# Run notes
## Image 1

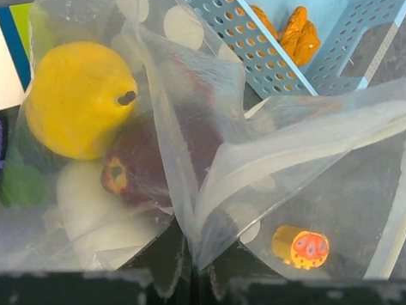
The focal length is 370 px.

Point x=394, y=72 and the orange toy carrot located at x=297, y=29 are 235 mm apart.
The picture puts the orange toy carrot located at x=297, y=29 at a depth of 394 mm.
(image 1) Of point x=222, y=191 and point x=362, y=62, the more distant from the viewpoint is point x=362, y=62.
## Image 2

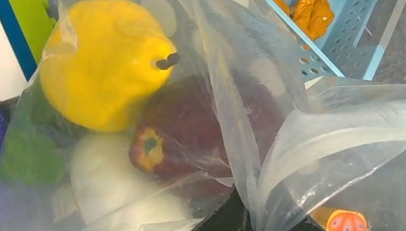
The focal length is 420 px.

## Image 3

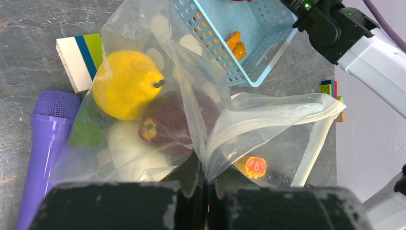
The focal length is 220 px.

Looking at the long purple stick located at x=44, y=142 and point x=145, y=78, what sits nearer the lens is point x=145, y=78.
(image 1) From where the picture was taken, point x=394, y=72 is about 543 mm away.
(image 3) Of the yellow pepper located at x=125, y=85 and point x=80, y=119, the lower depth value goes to the yellow pepper located at x=125, y=85.
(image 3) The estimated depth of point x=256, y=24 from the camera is 497 mm.
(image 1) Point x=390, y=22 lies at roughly 386 mm from the camera.
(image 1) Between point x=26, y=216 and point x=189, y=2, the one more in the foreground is point x=26, y=216.
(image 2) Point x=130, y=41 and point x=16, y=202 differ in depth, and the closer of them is point x=130, y=41.
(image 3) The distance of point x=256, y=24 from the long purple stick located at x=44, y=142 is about 456 mm.
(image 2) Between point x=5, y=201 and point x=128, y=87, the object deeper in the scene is point x=5, y=201.
